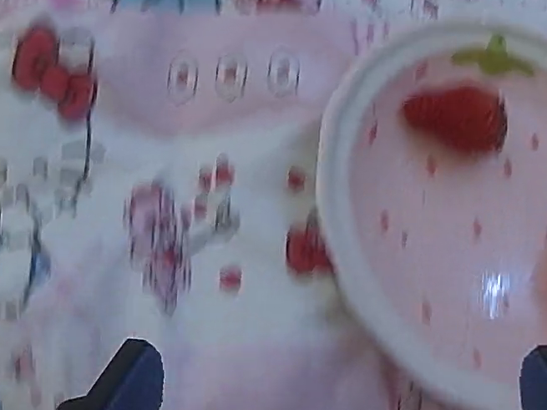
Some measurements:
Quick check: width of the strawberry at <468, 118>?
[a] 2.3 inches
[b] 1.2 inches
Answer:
b
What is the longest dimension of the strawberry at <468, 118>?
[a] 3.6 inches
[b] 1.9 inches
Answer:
b
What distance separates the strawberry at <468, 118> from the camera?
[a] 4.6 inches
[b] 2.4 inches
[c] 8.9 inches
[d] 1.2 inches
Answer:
c
